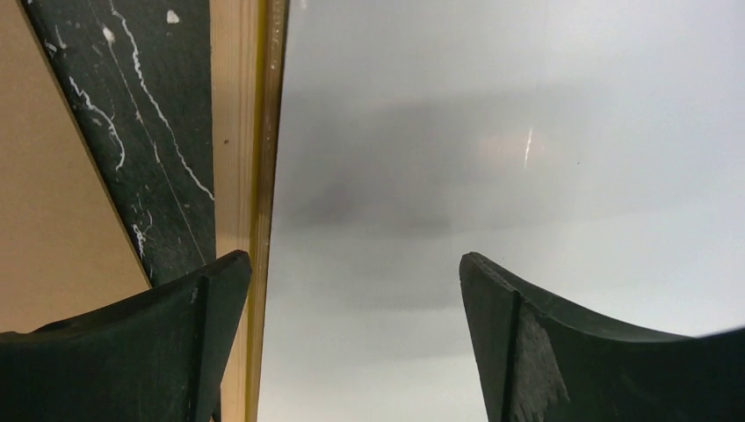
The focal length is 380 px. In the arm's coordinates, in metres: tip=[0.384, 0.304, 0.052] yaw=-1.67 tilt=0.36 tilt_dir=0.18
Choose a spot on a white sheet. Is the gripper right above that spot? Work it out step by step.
White sheet: at (527, 133)
Where the gripper would land: (362, 218)
Error right in the image ≈ 0.066 m
Error up in the image ≈ 0.042 m
Image right, in the arm's axes = (cos(yaw), sin(yaw)) = (cos(-1.67), sin(-1.67)) = (-0.099, -0.995)
Image up, in the arm's axes = (-sin(yaw), cos(yaw)) = (0.995, -0.099)
Move = error right × image right + error up × image up = 0.066 × (-0.099, -0.995) + 0.042 × (0.995, -0.099) = (0.035, -0.070) m
Goal = tip + move = (0.384, 0.304) + (0.035, -0.070) = (0.419, 0.234) m
Length of the move = √(0.035² + (-0.070)²) = 0.078 m
Lined up (within 0.02 m)? 0.078 ≥ 0.02, so no
